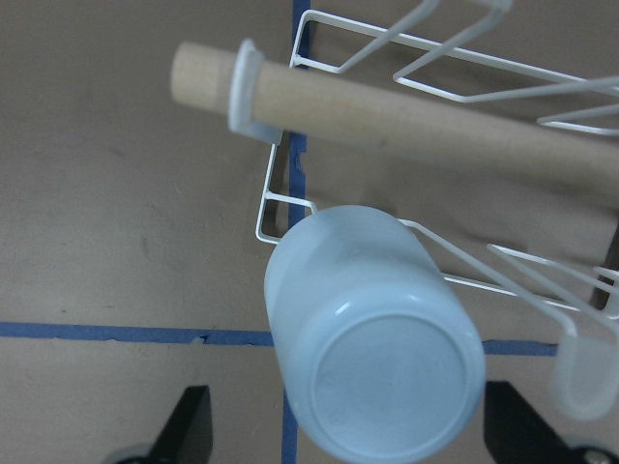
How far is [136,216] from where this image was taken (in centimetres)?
27.7

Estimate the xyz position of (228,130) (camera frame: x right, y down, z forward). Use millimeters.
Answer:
(-50, -61, 269)

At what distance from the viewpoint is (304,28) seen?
0.260 meters

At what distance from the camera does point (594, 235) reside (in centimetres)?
27.9

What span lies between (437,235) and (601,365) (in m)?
0.157

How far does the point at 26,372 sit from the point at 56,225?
0.101m

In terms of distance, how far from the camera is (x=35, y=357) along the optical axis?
0.290m

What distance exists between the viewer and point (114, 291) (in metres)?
0.284

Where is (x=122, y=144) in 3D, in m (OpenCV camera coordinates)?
(-0.113, -0.053, 0.270)

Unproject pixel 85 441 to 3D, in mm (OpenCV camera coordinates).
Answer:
(-151, 140, 300)

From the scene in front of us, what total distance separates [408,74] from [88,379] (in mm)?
278

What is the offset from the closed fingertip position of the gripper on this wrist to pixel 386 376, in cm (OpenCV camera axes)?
(0.9, -1.8, -3.7)

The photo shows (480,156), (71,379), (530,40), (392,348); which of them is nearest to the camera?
(480,156)

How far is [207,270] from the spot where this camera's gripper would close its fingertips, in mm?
148

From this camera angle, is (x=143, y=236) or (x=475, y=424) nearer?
(x=143, y=236)

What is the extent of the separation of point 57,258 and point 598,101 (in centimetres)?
34.3

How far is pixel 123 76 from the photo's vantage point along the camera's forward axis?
0.264 meters

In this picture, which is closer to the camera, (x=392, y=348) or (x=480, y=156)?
(x=480, y=156)

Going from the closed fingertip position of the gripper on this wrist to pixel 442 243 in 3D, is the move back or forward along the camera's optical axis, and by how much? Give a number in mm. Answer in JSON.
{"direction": "forward", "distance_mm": 119}

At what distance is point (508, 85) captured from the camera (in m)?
0.266

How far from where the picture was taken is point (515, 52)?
0.263 meters

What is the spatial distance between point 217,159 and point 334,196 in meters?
0.074

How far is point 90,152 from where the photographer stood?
0.270 metres

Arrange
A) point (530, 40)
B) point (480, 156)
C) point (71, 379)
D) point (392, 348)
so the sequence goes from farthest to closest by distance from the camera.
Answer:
1. point (71, 379)
2. point (530, 40)
3. point (392, 348)
4. point (480, 156)

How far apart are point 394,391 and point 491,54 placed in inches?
8.62

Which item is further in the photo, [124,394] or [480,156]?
[124,394]

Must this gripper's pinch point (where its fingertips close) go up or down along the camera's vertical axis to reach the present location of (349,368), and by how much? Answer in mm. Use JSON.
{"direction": "up", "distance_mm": 20}
